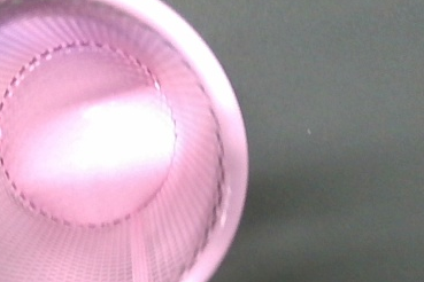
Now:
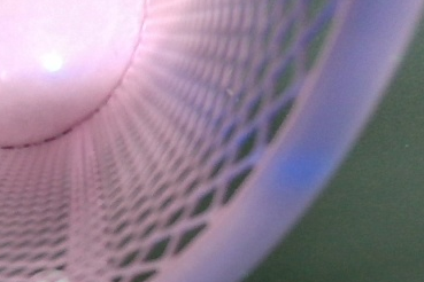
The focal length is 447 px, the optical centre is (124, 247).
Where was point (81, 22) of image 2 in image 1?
[136, 157]
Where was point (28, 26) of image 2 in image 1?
[106, 160]
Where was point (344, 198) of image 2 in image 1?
[307, 259]
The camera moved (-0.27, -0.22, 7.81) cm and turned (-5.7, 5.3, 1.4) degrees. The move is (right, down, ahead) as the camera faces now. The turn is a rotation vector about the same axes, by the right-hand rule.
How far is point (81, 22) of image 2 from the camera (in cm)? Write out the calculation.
In image 1: (136, 157)
Lens distortion: small
Without the rotation = (136, 157) rotated by (5.7, -5.3, -1.4) degrees = (92, 110)
Disparity in y = 110 - 22 = 88 px
Pixels from centre = 110 - 247 = -137 px
Depth = (focal length · move down - pixels from centre · move ahead) / disparity = (447 · (-0.22) - (-137) · 7.81) / 88 = (-98.34 - (-1069.97)) / 88 = 971.63 / 88 = 11.0 cm
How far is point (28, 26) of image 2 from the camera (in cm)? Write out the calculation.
In image 1: (106, 160)
Lens distortion: small
Without the rotation = (106, 160) rotated by (5.7, -5.3, -1.4) degrees = (61, 113)
Disparity in y = 113 - 26 = 87 px
Pixels from centre = 113 - 247 = -134 px
Depth = (focal length · move down - pixels from centre · move ahead) / disparity = (447 · (-0.22) - (-134) · 7.81) / 87 = (-98.34 - (-1046.54)) / 87 = 948.2 / 87 = 10.9 cm
